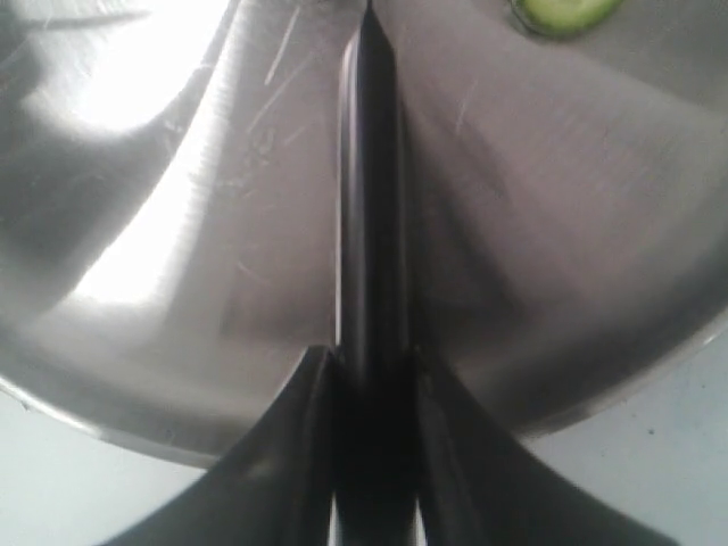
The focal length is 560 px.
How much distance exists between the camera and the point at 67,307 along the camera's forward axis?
0.437 ft

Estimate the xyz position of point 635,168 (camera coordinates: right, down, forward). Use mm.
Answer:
(59, -18, 122)

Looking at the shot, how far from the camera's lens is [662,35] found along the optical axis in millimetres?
115

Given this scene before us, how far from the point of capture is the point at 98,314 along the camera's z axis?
134mm

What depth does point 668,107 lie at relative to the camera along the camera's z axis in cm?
11.8

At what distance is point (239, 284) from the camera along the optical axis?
132mm

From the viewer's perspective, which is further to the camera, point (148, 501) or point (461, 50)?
point (148, 501)

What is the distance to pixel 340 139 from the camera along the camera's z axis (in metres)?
0.122

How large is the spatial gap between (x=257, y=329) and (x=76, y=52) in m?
0.073

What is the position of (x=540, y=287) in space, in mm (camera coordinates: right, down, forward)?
(41, 8, 128)

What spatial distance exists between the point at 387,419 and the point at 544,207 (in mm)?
62

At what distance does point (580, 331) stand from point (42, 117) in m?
0.130

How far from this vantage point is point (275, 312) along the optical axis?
132 millimetres

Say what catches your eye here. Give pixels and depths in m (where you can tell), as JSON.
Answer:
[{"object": "knife", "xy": [366, 171], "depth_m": 0.117}, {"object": "plate", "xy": [160, 228], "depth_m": 0.130}, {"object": "round vegetable slice", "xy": [565, 13]}]

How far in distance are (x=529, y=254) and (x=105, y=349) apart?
102mm

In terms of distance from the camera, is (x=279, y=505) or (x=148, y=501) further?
(x=148, y=501)

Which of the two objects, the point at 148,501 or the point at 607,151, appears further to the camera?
the point at 148,501

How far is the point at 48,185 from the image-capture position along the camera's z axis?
129 mm
